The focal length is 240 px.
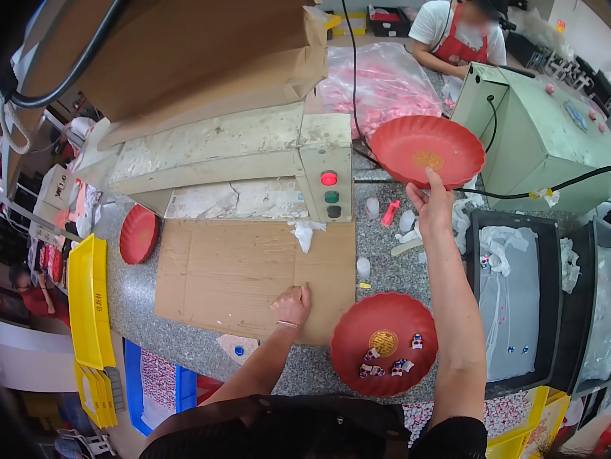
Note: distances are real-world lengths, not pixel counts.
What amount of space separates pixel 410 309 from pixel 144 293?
87.2cm

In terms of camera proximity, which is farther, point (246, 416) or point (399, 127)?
point (399, 127)

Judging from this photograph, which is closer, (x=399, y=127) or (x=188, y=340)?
(x=399, y=127)

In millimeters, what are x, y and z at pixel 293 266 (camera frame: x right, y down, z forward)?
(-30, 94, 595)

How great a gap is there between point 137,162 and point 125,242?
0.478 meters

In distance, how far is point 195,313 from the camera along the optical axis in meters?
0.627

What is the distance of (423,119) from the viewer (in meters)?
0.482

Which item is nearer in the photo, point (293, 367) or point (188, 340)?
point (293, 367)

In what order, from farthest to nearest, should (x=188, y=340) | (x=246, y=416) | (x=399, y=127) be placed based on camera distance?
(x=188, y=340) > (x=399, y=127) > (x=246, y=416)

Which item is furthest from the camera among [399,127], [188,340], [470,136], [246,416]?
[188,340]

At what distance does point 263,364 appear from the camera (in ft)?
1.146

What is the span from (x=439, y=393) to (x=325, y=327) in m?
0.332

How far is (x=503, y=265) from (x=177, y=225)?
3.239ft

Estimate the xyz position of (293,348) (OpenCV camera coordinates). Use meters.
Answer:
(-0.034, 0.297, 0.538)

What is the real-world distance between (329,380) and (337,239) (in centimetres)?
36.1

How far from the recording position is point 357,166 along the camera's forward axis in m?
0.653

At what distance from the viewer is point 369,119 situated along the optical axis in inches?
23.53

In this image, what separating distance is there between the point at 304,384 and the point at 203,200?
61.7 centimetres

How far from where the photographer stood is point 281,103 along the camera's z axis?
38.8 centimetres

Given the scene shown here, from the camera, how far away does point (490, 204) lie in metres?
0.517

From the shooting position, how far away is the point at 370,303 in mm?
497

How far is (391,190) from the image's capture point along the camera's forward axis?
0.607 m

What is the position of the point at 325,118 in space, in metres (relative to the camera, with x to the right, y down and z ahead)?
(0.031, -0.184, 0.360)
